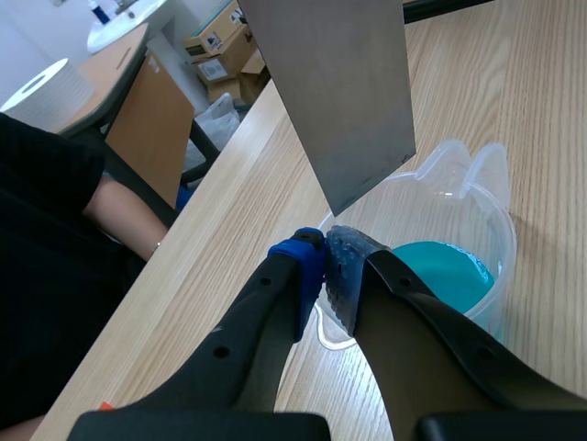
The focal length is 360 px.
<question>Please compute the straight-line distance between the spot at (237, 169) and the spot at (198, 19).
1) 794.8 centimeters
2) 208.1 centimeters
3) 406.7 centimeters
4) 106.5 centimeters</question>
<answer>2</answer>
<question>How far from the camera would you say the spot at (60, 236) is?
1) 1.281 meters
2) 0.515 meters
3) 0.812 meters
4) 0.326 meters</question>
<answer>2</answer>
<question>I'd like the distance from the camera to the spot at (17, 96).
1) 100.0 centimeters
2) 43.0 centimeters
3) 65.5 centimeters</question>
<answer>1</answer>
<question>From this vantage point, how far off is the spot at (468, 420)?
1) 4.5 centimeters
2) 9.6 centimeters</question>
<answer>1</answer>
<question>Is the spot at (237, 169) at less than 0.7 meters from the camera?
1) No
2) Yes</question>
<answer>2</answer>
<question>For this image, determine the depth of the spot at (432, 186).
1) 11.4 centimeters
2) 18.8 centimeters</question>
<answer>2</answer>
